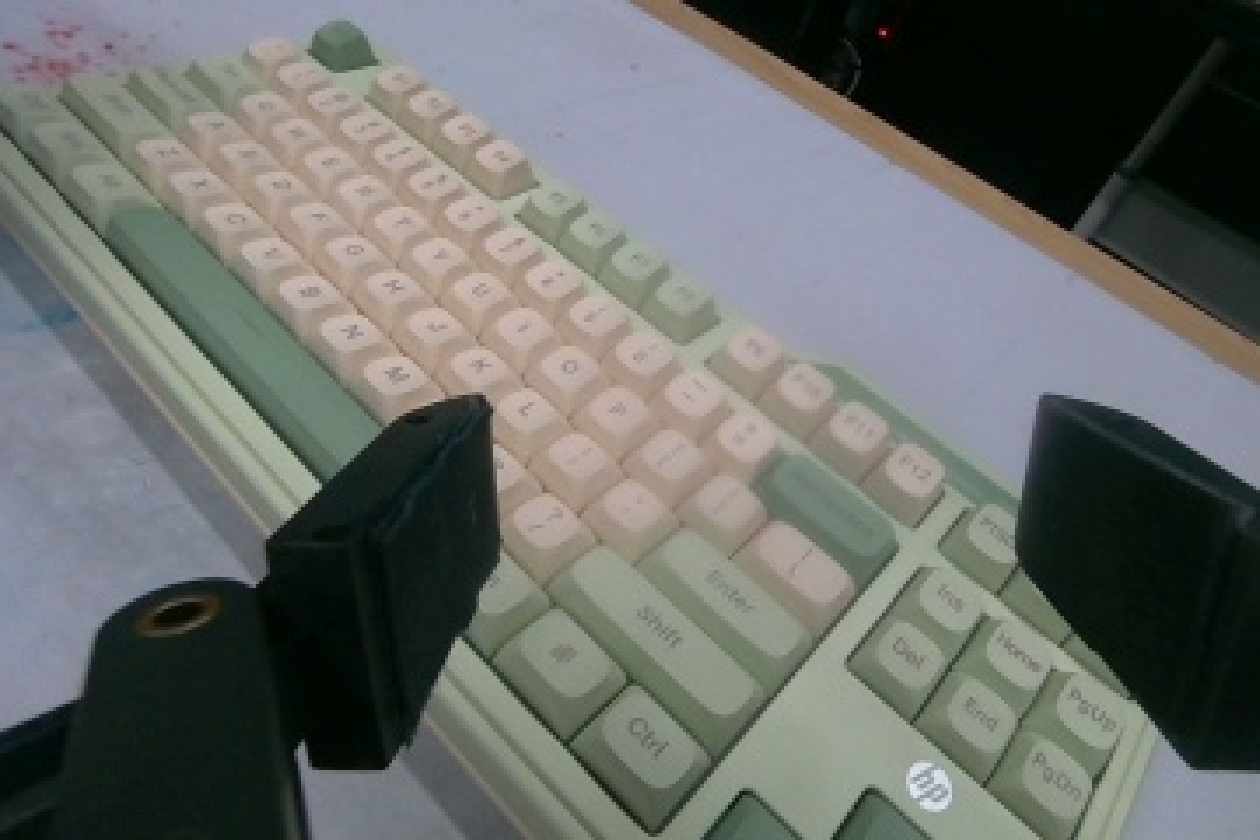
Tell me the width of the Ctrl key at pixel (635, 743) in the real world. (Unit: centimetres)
2 cm
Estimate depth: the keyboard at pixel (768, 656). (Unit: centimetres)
16 cm
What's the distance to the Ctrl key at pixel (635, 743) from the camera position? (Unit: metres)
0.14 m
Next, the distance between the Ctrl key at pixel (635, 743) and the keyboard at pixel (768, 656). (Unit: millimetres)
35 mm
